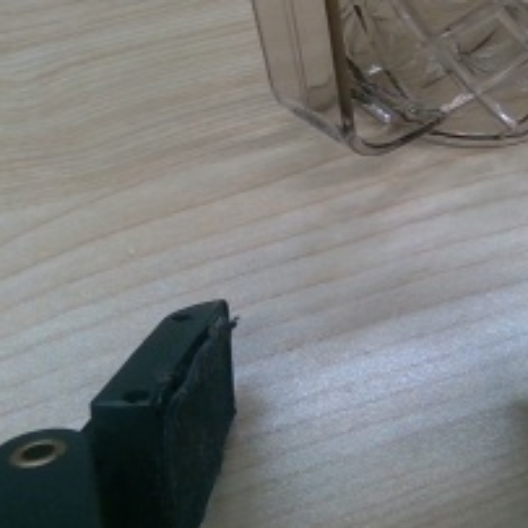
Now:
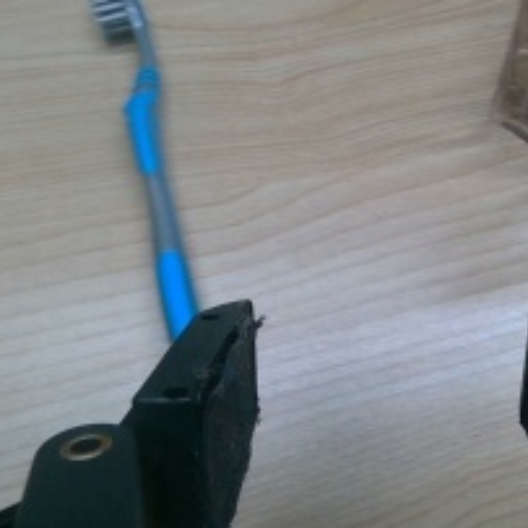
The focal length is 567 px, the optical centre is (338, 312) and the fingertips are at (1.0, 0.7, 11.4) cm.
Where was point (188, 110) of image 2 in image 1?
out of view
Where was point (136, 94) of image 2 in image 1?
out of view
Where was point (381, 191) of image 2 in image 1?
[139, 218]
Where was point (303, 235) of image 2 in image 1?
[12, 290]
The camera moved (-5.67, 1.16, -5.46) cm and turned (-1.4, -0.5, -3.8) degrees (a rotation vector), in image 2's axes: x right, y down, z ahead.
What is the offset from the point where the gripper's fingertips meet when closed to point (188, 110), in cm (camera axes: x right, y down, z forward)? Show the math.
Match in image 1: out of view, so can't triangulate
Estimated depth ≈ 19.9 cm
Right of the camera = (x − centre x) × depth ÷ focal length = (188 − 338) × 19.9 ÷ 567 = -5.3 cm
Down from the camera = (y − centre y) × depth ÷ focal length = (110 − 312) × 19.9 ÷ 567 = -7.1 cm
From the fingertips = (right, down, depth) − fingertips = (-5.3, -7.1, 19.9) − (1.0, 0.7, 11.4) = (-6.3, -7.8, 8.5) cm
Would closing now pinch that exact spot? no
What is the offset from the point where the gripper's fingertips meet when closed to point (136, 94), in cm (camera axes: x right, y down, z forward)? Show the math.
Match in image 1: out of view, so can't triangulate
Estimated depth ≈ 18.7 cm
Right of the camera = (x − centre x) × depth ÷ focal length = (136 − 338) × 18.7 ÷ 567 = -6.7 cm
Down from the camera = (y − centre y) × depth ÷ focal length = (94 − 312) × 18.7 ÷ 567 = -7.2 cm
From the fingertips = (right, down, depth) − fingertips = (-6.7, -7.2, 18.7) − (1.0, 0.7, 11.4) = (-7.7, -7.9, 7.3) cm
Would closing now pinch that exact spot? no
